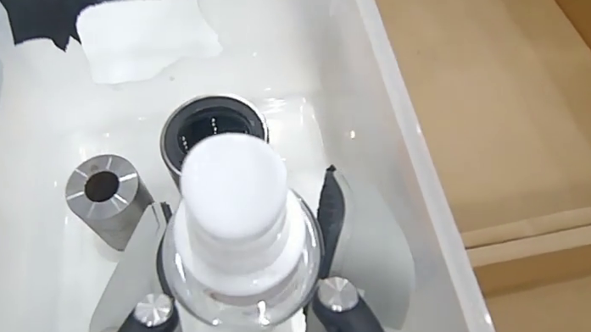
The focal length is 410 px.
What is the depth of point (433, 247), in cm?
14.2
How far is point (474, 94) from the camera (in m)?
0.277
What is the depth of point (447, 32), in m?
0.302
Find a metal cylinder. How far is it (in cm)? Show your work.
Pixel: (109, 198)
Edges: (86, 224), (136, 171)
Span in pixels = √((136 − 86)² + (224 − 171)²) = 73 px
Physical span ≈ 3.6 cm
Distance from the camera = focal length × physical span / span in pixels = 410 × 3.6 / 73 = 20.2 cm
